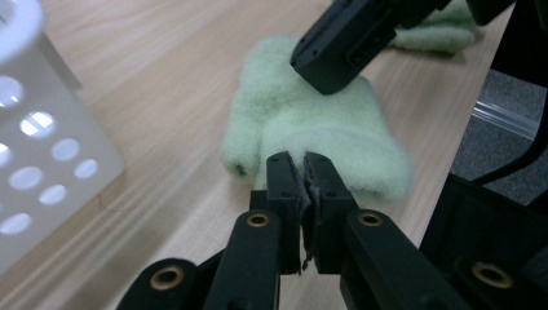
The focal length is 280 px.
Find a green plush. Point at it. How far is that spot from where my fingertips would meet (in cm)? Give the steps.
Where the fingertips would meet: at (299, 171), depth ≈ 11.2 cm
Green plush: at (297, 120), depth ≈ 11.8 cm
Ahead = object depth - fingertip depth = 11.8 - 11.2 = 0.6 cm
Right of the fingertips ≈ 0.0 cm
Down from the fingertips ≈ -2.1 cm
Distance = √(ahead² + right² + down²) = √(0.6² + 0.0² + (-2.1)²) = 2.2 cm
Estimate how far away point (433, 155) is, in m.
0.15
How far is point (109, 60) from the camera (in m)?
0.19
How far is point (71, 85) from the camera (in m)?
0.09
